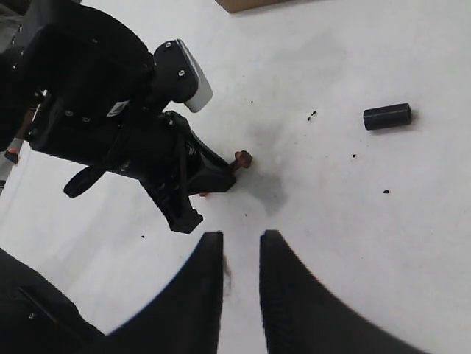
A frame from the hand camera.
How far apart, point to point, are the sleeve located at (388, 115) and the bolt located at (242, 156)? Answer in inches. 6in
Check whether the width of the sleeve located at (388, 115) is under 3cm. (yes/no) yes
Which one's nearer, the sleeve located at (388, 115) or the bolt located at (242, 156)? the sleeve
